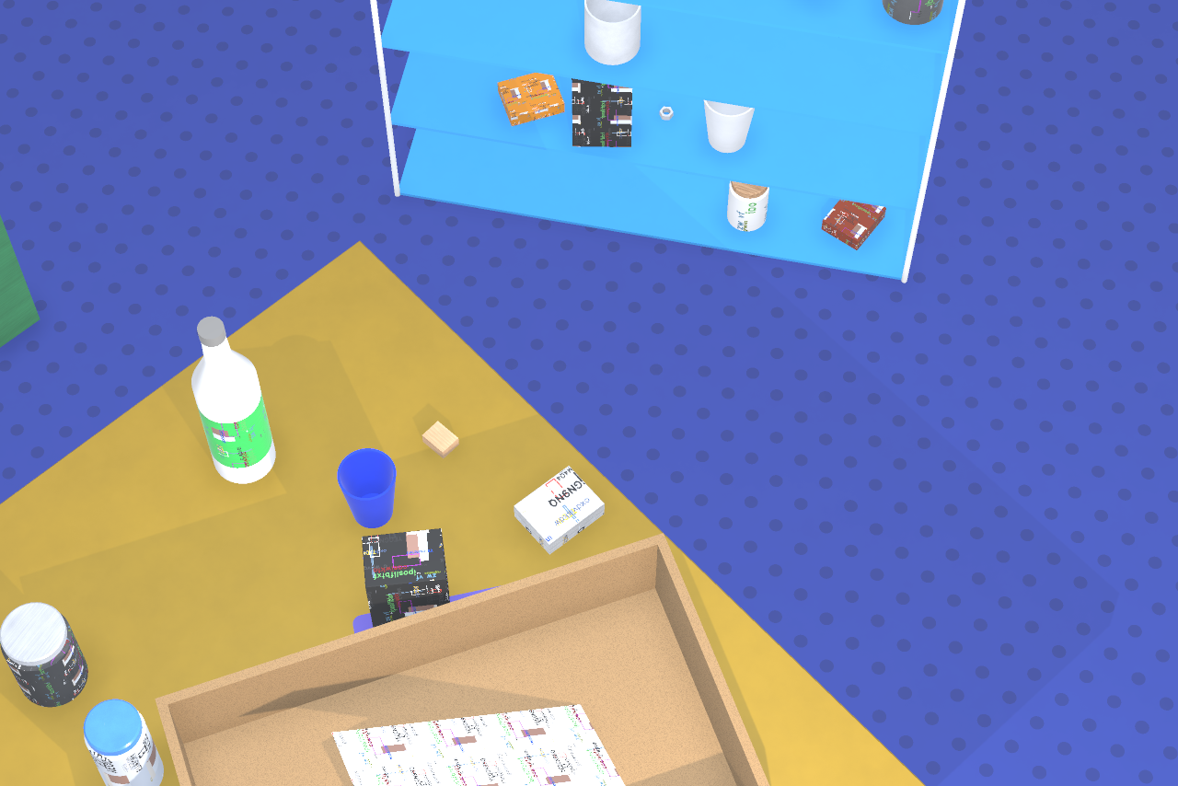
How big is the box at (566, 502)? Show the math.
Actual span ~ 9.0 cm
Endpoints: (529, 531), (588, 487)
Span in the image = sqrt((588 - 529)**2 + (531 - 487)**2) = 74 px
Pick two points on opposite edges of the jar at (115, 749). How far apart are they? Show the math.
Actual span ~ 6.5 cm
Endpoints: (93, 759), (150, 735)
Span in the image = sqrt((150 - 93)**2 + (759 - 735)**2) = 62 px
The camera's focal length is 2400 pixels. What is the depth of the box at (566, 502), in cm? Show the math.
Distance = focal length * actual span / span in the image = 2400 * 9.0 / 74 = 291.9 cm
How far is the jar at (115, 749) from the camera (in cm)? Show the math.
Distance = focal length * actual span / span in the image = 2400 * 6.5 / 62 = 251.6 cm
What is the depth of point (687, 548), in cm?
369.8
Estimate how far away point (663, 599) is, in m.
2.814
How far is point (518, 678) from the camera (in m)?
2.784
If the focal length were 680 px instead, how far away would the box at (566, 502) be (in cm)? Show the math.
Distance = focal length * actual span / span in the image = 680 * 9.0 / 74 = 82.7 cm
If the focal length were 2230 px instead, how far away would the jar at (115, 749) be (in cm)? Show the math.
Distance = focal length * actual span / span in the image = 2230 * 6.5 / 62 = 233.8 cm
